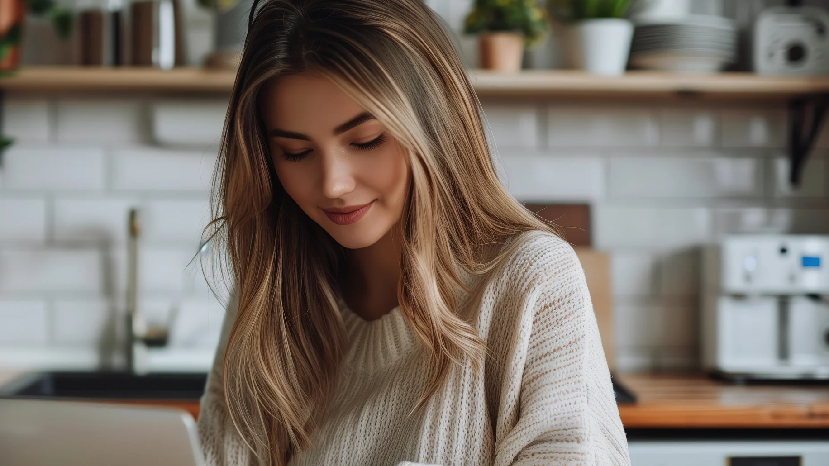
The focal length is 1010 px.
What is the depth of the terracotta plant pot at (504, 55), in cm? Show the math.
Endpoints: (479, 52), (523, 52)
Actual size ≈ 10.6 cm
Apparent size = 523 - 479 = 44 px
Depth = focal length * actual size / apparent size = 1010 * 10.6 / 44 = 243.3 cm
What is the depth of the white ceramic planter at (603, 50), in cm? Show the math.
Endpoints: (566, 36), (632, 36)
Actual size ≈ 16.0 cm
Apparent size = 632 - 566 = 66 px
Depth = focal length * actual size / apparent size = 1010 * 16.0 / 66 = 244.8 cm
